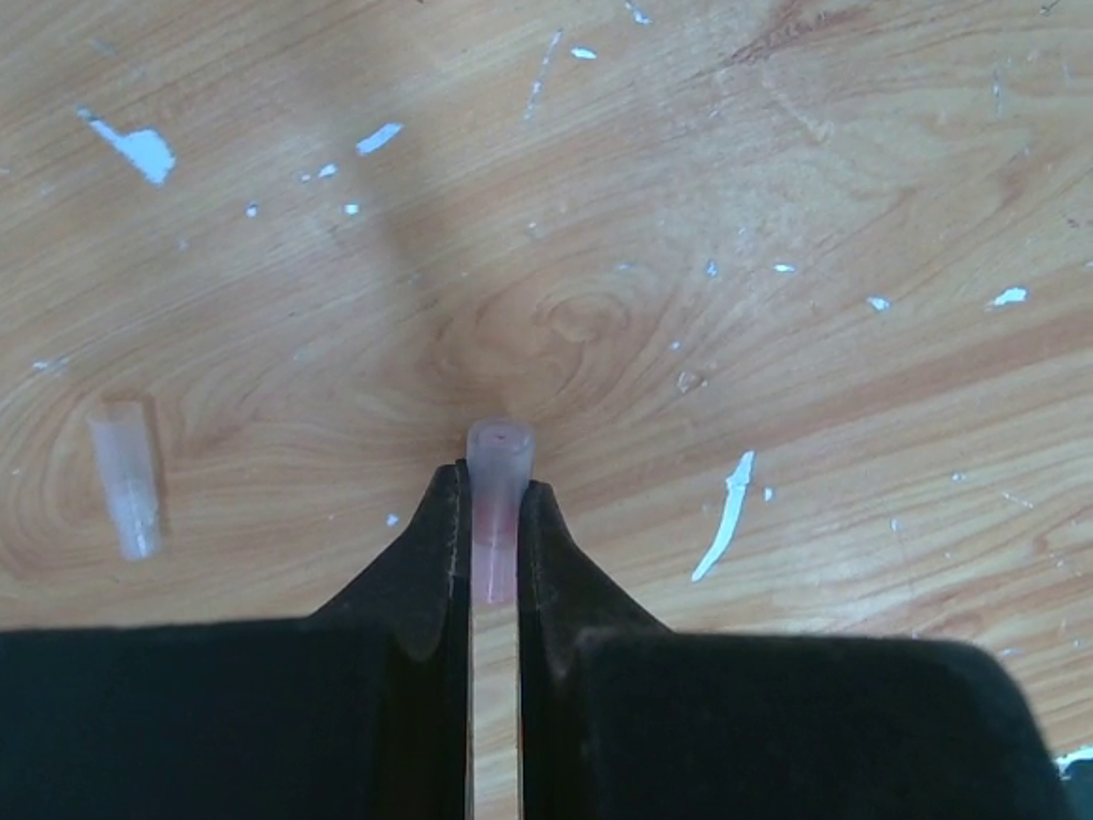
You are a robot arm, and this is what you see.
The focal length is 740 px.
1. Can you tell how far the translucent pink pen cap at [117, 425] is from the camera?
About 14.9 cm.
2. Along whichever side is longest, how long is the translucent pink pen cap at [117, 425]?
About 3.4 cm.
